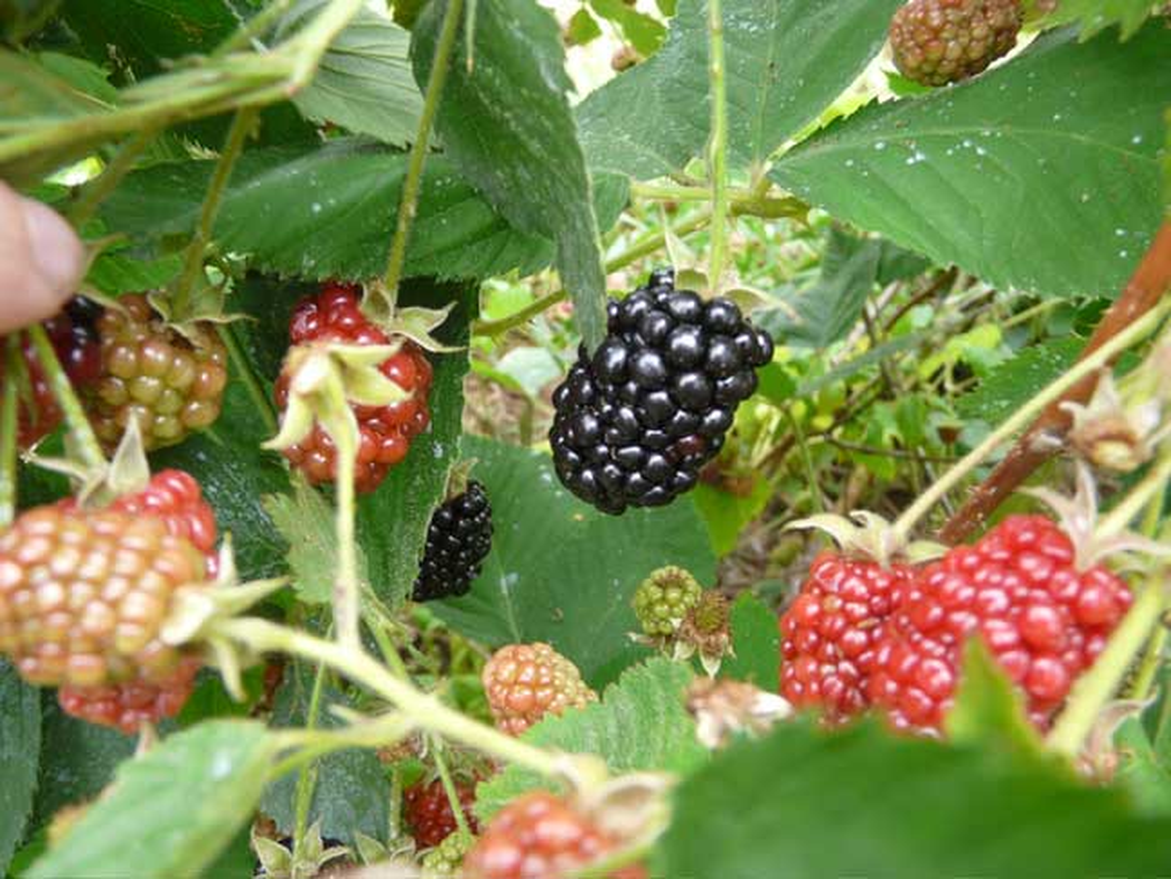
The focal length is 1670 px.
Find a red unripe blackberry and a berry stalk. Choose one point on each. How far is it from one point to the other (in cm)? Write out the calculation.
Red unripe blackberry: at (1003, 615), depth ≈ 14.3 cm
Berry stalk: at (389, 689), depth ≈ 13.4 cm
Difference in the image plane ≈ 5.2 cm
Depth difference = 14.3 − 13.4 = 0.9 cm
Distance = √(difference in the image plane² + depth difference²) = √(5.2² + 0.9²) = 5.3 cm
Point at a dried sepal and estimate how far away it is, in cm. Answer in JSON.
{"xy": [871, 538], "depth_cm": 16.4}
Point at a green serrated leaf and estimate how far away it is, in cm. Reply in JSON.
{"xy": [338, 212], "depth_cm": 20.7}
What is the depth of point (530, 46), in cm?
17.6
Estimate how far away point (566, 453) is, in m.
0.212
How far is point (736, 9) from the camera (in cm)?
24.4
